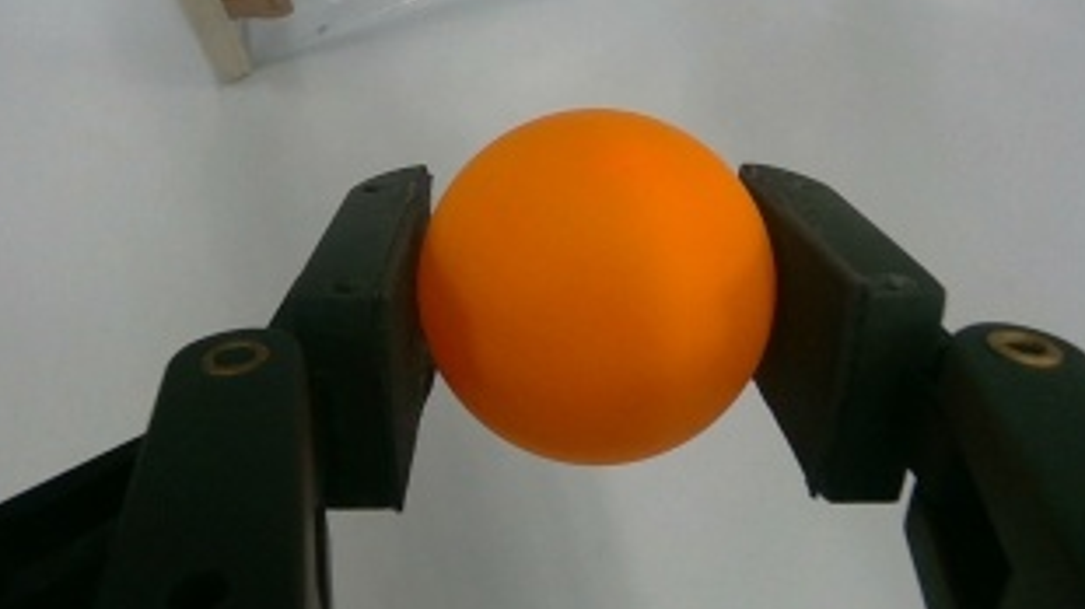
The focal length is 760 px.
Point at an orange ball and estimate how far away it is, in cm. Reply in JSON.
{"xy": [596, 264], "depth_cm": 8.3}
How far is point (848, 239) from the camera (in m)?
0.084
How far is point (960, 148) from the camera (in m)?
0.226
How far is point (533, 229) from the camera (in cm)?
8.5
